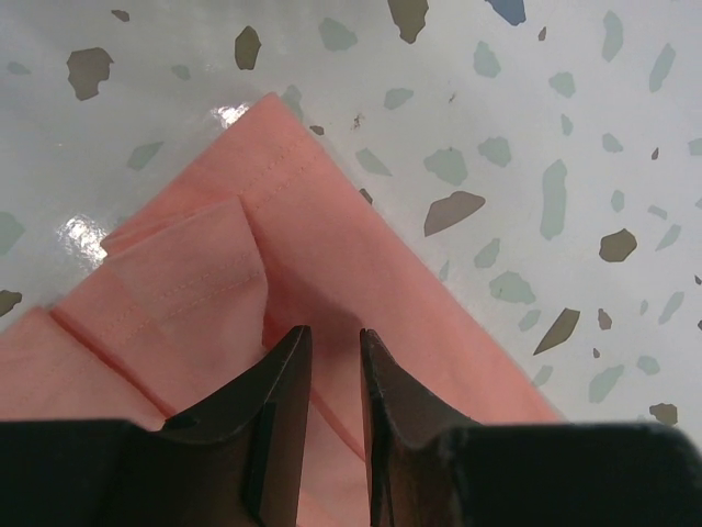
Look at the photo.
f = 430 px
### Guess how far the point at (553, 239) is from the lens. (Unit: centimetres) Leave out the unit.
17.8

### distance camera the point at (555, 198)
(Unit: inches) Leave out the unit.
6.9

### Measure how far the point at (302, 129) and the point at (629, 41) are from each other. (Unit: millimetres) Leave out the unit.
138

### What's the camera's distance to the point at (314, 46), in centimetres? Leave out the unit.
14.7

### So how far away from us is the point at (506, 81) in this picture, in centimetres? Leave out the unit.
16.3

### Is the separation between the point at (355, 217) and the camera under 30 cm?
Yes

